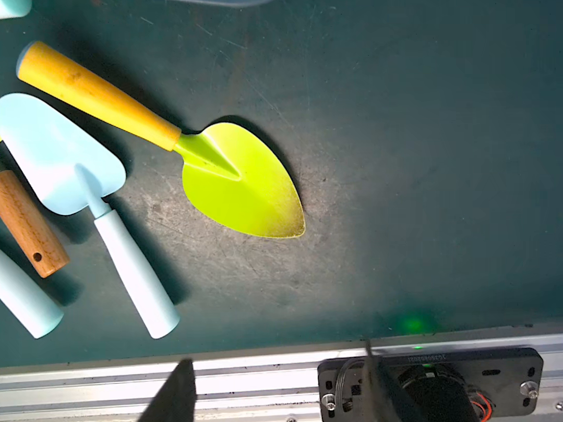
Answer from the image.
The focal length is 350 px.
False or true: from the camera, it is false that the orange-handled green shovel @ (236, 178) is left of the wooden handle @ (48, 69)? true
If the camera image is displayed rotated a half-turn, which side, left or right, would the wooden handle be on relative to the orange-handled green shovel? right
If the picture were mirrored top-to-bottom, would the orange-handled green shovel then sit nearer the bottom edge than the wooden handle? no
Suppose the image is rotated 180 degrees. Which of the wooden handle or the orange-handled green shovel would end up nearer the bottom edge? the wooden handle
